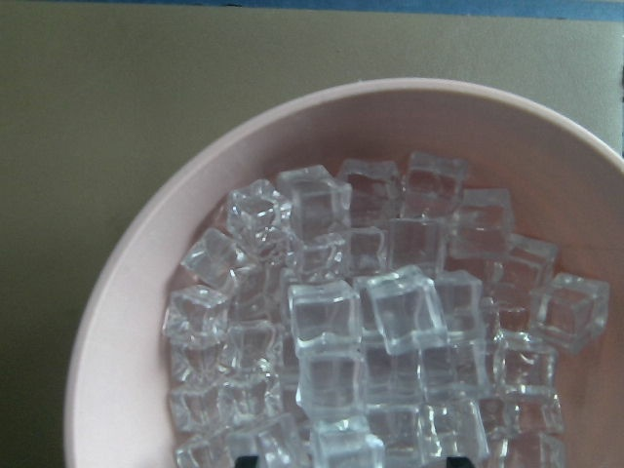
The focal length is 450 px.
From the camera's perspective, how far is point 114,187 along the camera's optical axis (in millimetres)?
220

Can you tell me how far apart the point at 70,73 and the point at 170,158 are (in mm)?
61

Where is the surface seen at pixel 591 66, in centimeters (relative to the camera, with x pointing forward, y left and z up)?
(23.9, -14.8, 8.9)

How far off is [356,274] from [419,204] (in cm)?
3.9

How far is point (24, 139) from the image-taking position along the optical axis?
0.707ft

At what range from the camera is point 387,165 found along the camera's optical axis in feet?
0.59

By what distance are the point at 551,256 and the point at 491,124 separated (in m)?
0.07

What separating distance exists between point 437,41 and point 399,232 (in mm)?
116

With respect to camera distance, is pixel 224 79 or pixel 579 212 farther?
pixel 224 79

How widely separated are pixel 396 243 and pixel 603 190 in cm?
7.2

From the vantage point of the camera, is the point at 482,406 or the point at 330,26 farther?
the point at 330,26

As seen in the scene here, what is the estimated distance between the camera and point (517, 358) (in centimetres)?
18.1

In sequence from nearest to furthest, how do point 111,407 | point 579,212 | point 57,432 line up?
point 111,407 → point 579,212 → point 57,432

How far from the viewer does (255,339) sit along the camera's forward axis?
177 millimetres

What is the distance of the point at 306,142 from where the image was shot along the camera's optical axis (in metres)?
0.16

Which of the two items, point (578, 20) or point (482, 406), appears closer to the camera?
point (482, 406)

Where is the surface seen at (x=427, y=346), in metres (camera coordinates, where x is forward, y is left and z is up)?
(0.174, -0.044, -0.044)

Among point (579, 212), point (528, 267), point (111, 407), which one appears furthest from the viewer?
point (528, 267)

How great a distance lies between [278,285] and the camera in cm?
17.7

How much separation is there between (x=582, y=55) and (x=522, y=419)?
0.19 m

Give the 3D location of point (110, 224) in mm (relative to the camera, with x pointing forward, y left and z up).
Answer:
(220, 99, 4)

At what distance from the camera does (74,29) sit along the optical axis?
21.6cm

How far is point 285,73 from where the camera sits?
225mm
